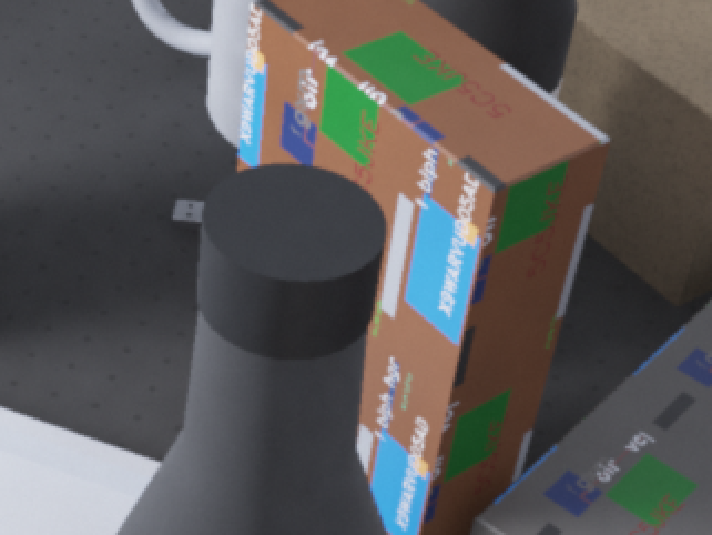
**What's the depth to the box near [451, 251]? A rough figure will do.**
Around 15 inches

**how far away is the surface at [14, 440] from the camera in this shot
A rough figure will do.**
Around 20 inches

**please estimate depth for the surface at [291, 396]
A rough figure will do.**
Around 11 inches

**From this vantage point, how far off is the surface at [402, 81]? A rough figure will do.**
Around 16 inches

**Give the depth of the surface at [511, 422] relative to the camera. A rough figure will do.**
Around 18 inches

